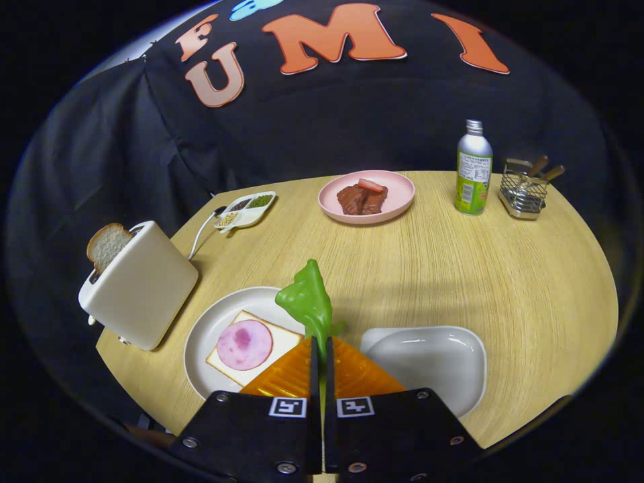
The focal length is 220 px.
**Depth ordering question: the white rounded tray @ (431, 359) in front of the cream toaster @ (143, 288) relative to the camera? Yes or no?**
yes

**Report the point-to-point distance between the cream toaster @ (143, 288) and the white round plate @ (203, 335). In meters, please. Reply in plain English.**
It comes to 0.13m.

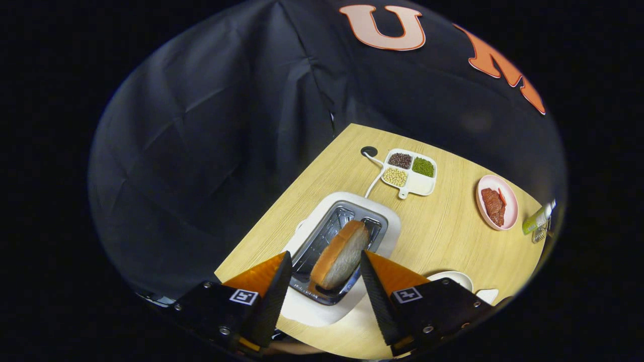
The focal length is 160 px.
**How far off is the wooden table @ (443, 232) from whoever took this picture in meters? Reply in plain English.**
Around 0.31m.

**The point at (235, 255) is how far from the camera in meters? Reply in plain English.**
Roughly 0.37m.

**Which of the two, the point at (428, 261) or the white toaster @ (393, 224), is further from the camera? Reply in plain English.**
The point at (428, 261) sits farther back.

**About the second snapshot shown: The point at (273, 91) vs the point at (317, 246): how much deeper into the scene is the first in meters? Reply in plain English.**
Looks like 0.41m.

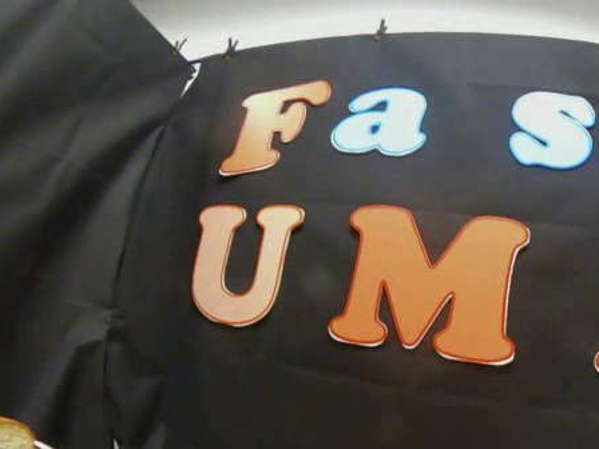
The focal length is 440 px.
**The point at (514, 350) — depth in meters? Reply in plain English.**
Its depth is about 0.69m.

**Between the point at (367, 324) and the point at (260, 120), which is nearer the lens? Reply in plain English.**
The closer one is the point at (367, 324).

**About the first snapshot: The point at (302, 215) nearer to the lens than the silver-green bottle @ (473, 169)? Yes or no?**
no

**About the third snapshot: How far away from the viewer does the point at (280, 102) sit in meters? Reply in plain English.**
I'd say 1.25m.

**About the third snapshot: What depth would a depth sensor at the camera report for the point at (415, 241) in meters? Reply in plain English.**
The camera is 0.86m from the point at (415, 241).

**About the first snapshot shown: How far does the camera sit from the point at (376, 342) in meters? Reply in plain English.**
Around 0.21m.

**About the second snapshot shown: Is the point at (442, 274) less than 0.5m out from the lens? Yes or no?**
yes

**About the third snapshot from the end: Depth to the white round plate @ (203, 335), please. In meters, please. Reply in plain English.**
It's about 0.24m away.

